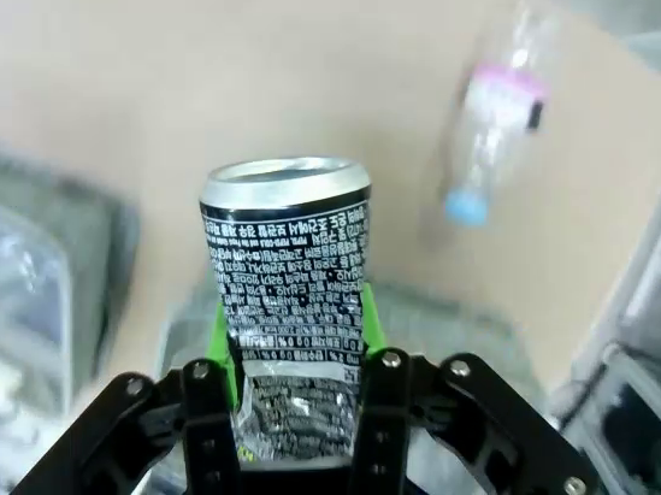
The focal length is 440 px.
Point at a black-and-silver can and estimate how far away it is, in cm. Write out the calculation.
Pixel: (285, 221)
Edge pixels: (224, 310), (361, 306)
Size in the image = sqrt((361 - 224)^2 + (310 - 306)^2) = 137 px
True size ≈ 3.9 cm
Depth = focal length * true size / size in the image = 440 * 3.9 / 137 = 12.5 cm
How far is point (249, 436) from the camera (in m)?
0.130
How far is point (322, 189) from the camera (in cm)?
11.3
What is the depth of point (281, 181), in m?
0.113
